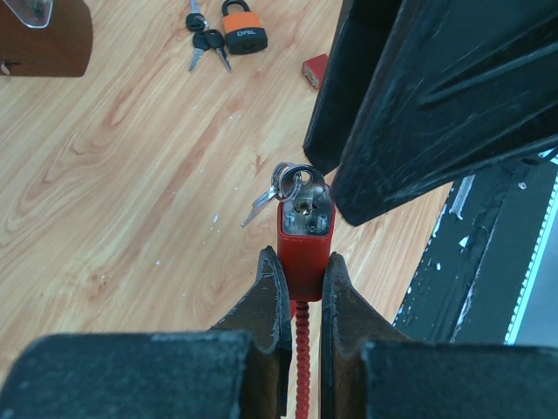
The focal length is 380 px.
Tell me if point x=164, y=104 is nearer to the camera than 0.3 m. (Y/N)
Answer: N
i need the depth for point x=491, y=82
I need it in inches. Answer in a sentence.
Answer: The z-distance from the camera to point x=491, y=82 is 3.3 in.
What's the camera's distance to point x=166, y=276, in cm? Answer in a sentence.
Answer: Point x=166, y=276 sits 37.6 cm from the camera.
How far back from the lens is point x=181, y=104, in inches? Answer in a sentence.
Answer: Seen from the camera, point x=181, y=104 lies at a depth of 16.7 in.
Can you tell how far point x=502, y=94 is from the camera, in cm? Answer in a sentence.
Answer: The camera sees point x=502, y=94 at a depth of 8.6 cm.
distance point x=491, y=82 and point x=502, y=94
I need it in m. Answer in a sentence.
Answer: In the real scene, point x=491, y=82 and point x=502, y=94 are separated by 0.005 m, point to point.
